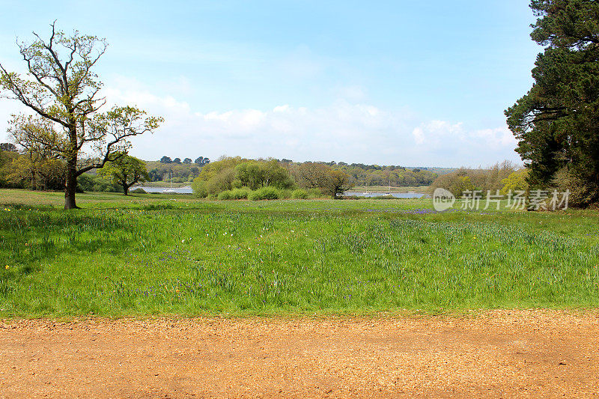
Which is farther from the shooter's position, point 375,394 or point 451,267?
point 451,267

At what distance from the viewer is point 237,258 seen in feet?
29.7

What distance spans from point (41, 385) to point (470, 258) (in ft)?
30.2

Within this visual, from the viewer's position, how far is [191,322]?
602 centimetres

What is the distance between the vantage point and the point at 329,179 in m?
74.7

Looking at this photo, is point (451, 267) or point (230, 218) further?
point (230, 218)

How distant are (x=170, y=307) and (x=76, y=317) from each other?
1538 mm

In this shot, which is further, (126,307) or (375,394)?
(126,307)

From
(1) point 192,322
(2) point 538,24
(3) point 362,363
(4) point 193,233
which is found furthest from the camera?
(2) point 538,24

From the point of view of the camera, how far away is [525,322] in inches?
239

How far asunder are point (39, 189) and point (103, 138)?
132 feet

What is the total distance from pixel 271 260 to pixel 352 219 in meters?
5.68

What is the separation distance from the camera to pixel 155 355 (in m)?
4.77

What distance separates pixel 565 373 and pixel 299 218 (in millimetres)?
10689

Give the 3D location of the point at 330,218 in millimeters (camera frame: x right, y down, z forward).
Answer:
(1222, 765, 14023)

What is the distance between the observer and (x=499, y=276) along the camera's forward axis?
27.6ft

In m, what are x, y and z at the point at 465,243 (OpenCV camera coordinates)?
(5.08, 1.35, 10.92)

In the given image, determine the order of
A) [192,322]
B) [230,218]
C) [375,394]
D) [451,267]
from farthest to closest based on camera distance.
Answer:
1. [230,218]
2. [451,267]
3. [192,322]
4. [375,394]

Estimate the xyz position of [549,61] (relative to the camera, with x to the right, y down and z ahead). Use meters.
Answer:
(18.64, -10.28, 26.62)

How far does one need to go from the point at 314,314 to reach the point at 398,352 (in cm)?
189

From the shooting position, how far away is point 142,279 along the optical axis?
7902 millimetres

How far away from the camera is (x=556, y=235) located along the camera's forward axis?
44.0 feet

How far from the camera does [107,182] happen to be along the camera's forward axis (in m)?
74.6
